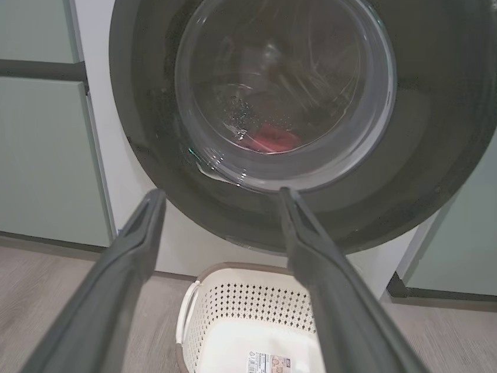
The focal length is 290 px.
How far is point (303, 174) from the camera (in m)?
0.481
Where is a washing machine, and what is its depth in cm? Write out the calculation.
Position in the image: (300, 74)
Opposite edges: (94, 126), (494, 126)
Apparent size = 494 - 94 = 400 px
Real size ≈ 55.3 cm
Depth = focal length × real size / apparent size = 290 × 55.3 / 400 = 40.1 cm
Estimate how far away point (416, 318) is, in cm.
64.0
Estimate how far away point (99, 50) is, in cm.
43.5
